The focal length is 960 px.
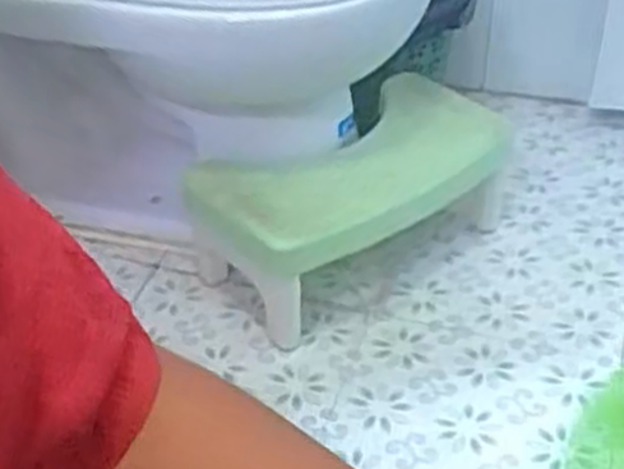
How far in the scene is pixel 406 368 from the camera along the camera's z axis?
1.16 meters

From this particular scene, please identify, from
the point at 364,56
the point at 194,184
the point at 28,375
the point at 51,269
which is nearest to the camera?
the point at 28,375

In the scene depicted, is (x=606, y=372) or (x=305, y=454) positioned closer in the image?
(x=305, y=454)

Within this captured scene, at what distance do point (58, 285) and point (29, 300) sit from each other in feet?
0.07

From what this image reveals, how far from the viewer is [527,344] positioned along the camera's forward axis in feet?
3.92

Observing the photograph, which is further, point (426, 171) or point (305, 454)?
point (426, 171)

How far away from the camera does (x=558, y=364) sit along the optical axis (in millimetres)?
1163

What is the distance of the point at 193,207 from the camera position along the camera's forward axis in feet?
4.04

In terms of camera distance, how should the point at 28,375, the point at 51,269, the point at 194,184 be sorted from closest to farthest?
the point at 28,375, the point at 51,269, the point at 194,184

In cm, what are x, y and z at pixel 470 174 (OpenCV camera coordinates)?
(18.9, -7.2, 115.7)

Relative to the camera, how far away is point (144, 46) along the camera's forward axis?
110.8 cm

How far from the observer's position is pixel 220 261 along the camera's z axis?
125.0 cm

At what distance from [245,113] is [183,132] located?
0.485 ft

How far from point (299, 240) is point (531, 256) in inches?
14.65

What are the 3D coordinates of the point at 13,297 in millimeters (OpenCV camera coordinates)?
(-93, 19, 295)

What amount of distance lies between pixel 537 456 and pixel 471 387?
118 mm

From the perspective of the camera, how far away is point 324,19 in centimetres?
105.9

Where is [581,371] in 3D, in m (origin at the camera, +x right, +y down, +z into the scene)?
(0.318, 0.162, 1.147)

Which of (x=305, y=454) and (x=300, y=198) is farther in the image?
(x=300, y=198)

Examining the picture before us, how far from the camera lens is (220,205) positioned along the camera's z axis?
3.834ft

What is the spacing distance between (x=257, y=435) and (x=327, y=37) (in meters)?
0.79

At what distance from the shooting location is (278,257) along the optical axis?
112.9cm

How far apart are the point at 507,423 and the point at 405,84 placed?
21.36 inches
